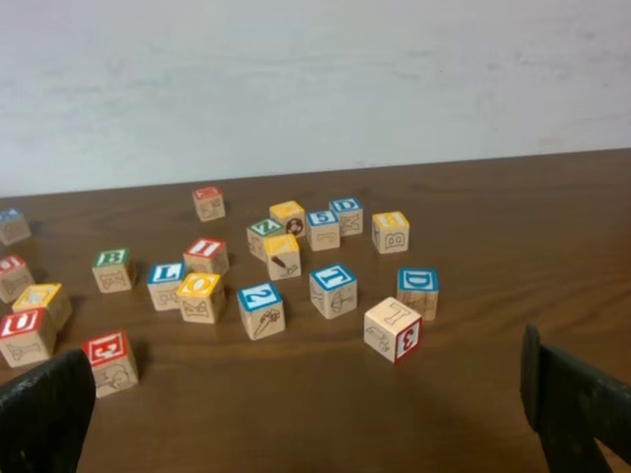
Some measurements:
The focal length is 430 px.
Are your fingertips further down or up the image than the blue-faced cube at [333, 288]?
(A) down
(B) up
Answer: (A)
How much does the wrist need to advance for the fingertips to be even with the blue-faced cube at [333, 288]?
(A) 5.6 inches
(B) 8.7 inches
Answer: (B)
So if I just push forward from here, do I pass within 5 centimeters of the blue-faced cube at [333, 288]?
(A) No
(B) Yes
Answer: (A)
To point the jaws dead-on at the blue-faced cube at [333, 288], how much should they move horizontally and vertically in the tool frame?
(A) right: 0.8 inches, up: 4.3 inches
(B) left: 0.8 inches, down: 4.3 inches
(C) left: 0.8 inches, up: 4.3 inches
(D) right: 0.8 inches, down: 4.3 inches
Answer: (D)
